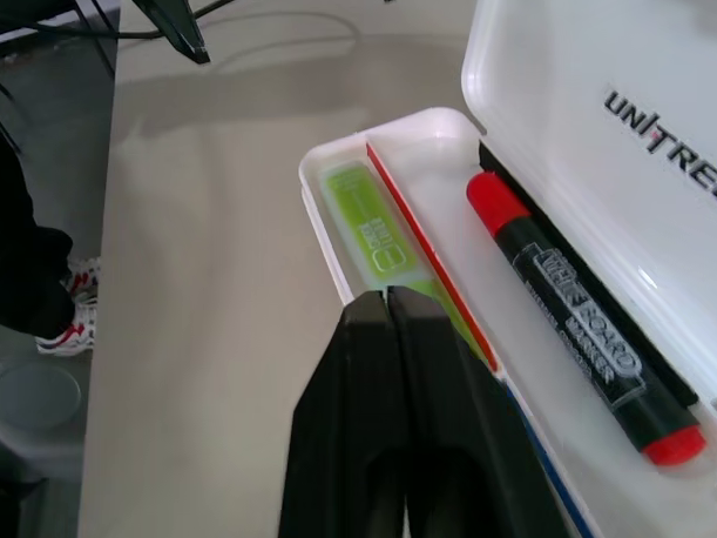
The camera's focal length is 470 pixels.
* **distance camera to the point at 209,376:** 19.6 cm.
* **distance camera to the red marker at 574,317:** 14.8 cm.
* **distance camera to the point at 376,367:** 6.7 cm.
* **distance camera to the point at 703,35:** 11.3 cm.
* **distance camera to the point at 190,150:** 28.7 cm.
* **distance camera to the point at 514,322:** 17.5 cm.
